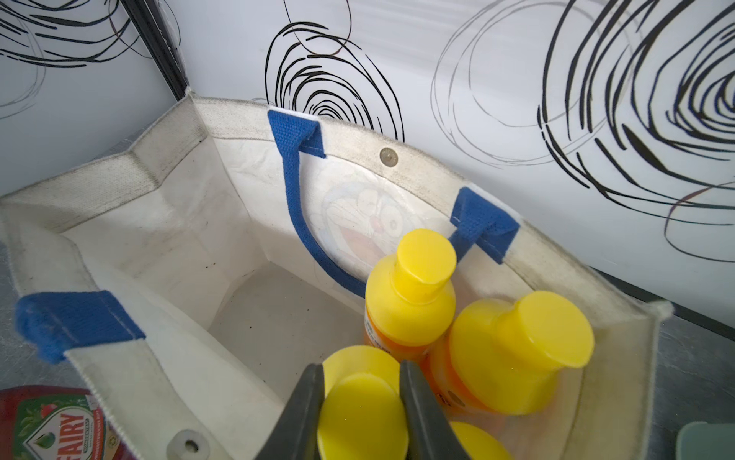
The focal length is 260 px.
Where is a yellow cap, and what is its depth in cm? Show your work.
Pixel: (425, 267)
Opposite edges: (399, 294), (442, 236)
Size in the image = √((442 − 399)² + (294 − 236)²) = 72 px
True size ≈ 3.5 cm
Depth = focal length × true size ÷ size in the image = 260 × 3.5 ÷ 72 = 12.6 cm
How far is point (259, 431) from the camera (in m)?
0.130
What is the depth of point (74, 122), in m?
0.509
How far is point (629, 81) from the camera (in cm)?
25.7
